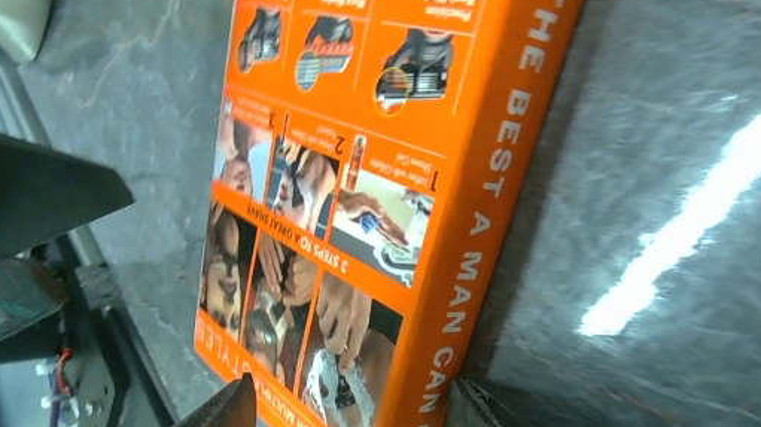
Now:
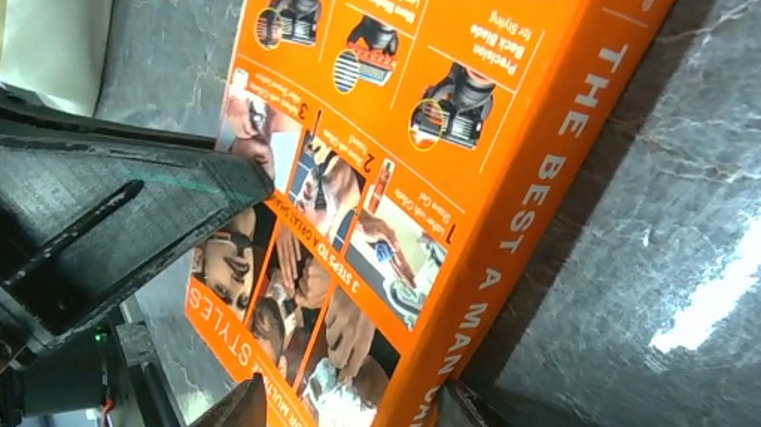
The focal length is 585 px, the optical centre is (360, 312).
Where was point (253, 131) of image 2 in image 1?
moved
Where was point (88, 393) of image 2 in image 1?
[41, 342]
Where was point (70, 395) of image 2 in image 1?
[21, 344]
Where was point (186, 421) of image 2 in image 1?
[157, 365]
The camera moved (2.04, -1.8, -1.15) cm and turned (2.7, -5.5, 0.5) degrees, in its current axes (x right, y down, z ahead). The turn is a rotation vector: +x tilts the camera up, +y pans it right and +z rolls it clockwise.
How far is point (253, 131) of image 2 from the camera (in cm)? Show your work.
Match in image 1: it moved, so can't triangulate
Depth by eye ≈ 17.3 cm
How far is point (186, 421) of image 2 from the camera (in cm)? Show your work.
Match in image 1: (157, 365)
Lens distortion: small
With the camera's turn undone = (157, 365) rotated by (-2.7, 5.5, -0.5) degrees = (218, 393)
Shift in x = 218 - 186 = 32 px
Pixels from centre = 218 - 360 = -142 px
Depth = (focal length · move right - pixels from centre · move ahead) / shift = (585 · 2.04 - (-142) · (-1.15)) / 32 = (1193.4 - 163.3) / 32 = 1030.1 / 32 = 32.2 cm
